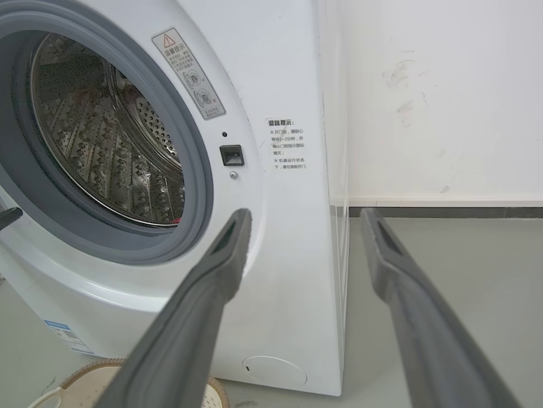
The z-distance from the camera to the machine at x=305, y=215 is 28.8 centimeters.
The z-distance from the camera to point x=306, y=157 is 25.3 centimeters.
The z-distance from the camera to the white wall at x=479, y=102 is 66.9 centimeters.
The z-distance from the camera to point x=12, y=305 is 89.8 centimeters.
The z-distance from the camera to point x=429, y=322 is 6.3 centimeters.
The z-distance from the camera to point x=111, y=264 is 46.5 centimeters.
